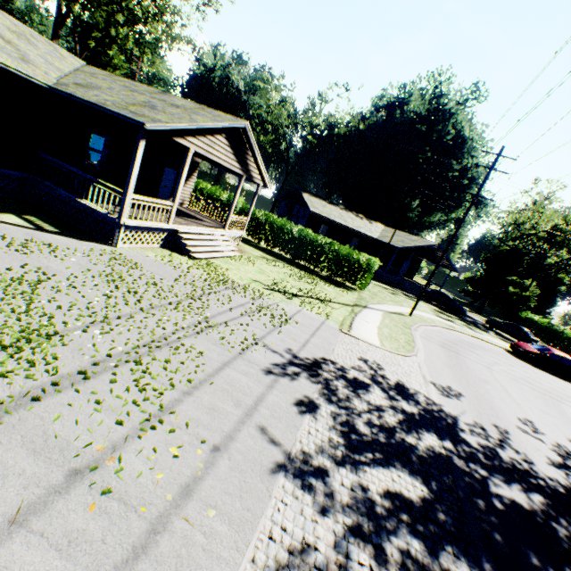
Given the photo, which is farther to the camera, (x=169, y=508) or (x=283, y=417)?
(x=283, y=417)

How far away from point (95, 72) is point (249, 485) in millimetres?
19546

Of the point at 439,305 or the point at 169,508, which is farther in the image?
the point at 439,305

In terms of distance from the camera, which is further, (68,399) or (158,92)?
(158,92)

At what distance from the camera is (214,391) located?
18.6ft

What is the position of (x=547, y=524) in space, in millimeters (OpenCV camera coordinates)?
(5328, 4856, 5809)

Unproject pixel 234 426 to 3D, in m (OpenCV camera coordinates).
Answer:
(-0.90, 2.48, 5.04)

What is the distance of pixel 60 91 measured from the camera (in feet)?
32.3

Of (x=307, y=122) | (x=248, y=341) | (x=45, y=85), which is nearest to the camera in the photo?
(x=248, y=341)

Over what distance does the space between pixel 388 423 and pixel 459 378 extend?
7210 millimetres

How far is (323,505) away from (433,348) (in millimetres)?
13092

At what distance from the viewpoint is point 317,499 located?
4.31 m

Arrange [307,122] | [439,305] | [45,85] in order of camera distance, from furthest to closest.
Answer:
[307,122]
[439,305]
[45,85]

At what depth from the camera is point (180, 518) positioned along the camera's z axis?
3.41 m

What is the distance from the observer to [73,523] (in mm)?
2994

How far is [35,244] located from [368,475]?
419 inches

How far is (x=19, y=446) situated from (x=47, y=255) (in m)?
6.53

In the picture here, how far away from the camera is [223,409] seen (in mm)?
5289

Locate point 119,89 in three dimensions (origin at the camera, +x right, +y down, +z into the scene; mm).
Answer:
(-7212, -8488, 12375)

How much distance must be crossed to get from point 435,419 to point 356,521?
4973 millimetres

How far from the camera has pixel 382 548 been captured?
13.0ft

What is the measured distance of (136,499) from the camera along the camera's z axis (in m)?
3.42

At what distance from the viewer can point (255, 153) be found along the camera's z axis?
51.5 ft
